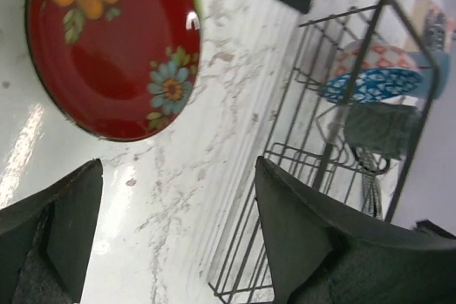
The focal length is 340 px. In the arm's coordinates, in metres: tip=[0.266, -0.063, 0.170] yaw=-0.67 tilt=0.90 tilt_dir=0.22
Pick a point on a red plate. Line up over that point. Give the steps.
Red plate: pixel (113, 23)
Spot straight below the gripper: (79, 122)
Gap right in the picture ≈ 0.041 m
Gap up in the picture ≈ 0.067 m
Picture right, in the arm's axes = (cos(yaw), sin(yaw)) = (cos(-0.67), sin(-0.67)) = (0.784, -0.621)
Picture up, in the arm's axes = (-sin(yaw), cos(yaw)) = (0.621, 0.784)
Move = gap right × picture right + gap up × picture up = 0.041 × (0.784, -0.621) + 0.067 × (0.621, 0.784) = (0.074, 0.027) m
Target = tip + move = (0.266, -0.063) + (0.074, 0.027) = (0.340, -0.036) m
Length of the move = √(0.074² + 0.027²) = 0.079 m
Lined up to begin with (within 0.02 m)? 0.079 ≥ 0.02, so no
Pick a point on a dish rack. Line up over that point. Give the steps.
Dish rack: pixel (305, 142)
Spot straight below the gripper: (79, 122)
Gap right in the picture ≈ 0.371 m
Gap up in the picture ≈ -0.095 m
Picture right, in the arm's axes = (cos(yaw), sin(yaw)) = (cos(-0.67), sin(-0.67)) = (0.784, -0.621)
Picture up, in the arm's axes = (-sin(yaw), cos(yaw)) = (0.621, 0.784)
Move = gap right × picture right + gap up × picture up = 0.371 × (0.784, -0.621) + (-0.095) × (0.621, 0.784) = (0.232, -0.305) m
Target = tip + move = (0.266, -0.063) + (0.232, -0.305) = (0.498, -0.368) m
Length of the move = √(0.232² + (-0.305)²) = 0.383 m
Lined up to begin with (within 0.02 m)? 0.383 ≥ 0.02, so no
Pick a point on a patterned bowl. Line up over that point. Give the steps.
Patterned bowl: pixel (391, 73)
Spot straight below the gripper: (79, 122)
Gap right in the picture ≈ 0.351 m
Gap up in the picture ≈ 0.018 m
Picture right, in the arm's axes = (cos(yaw), sin(yaw)) = (cos(-0.67), sin(-0.67)) = (0.784, -0.621)
Picture up, in the arm's axes = (-sin(yaw), cos(yaw)) = (0.621, 0.784)
Move = gap right × picture right + gap up × picture up = 0.351 × (0.784, -0.621) + 0.018 × (0.621, 0.784) = (0.286, -0.204) m
Target = tip + move = (0.266, -0.063) + (0.286, -0.204) = (0.552, -0.267) m
Length of the move = √(0.286² + (-0.204)²) = 0.351 m
Lined up to begin with (within 0.02 m)? 0.351 ≥ 0.02, so no
